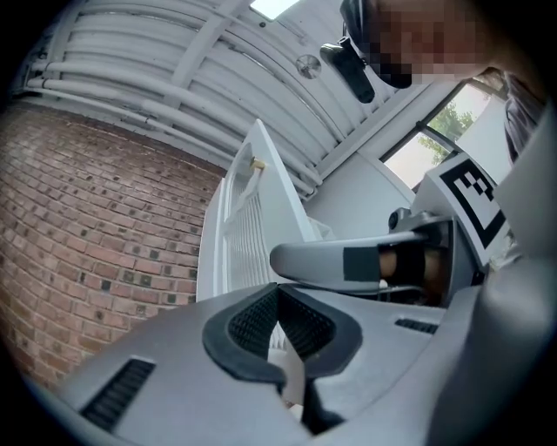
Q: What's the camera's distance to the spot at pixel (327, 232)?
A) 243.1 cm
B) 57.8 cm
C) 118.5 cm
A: C) 118.5 cm
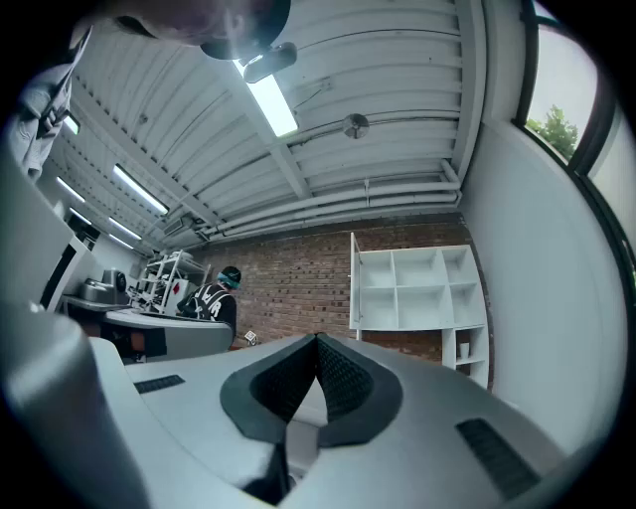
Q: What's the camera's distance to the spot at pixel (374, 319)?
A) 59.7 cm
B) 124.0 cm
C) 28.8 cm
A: B) 124.0 cm
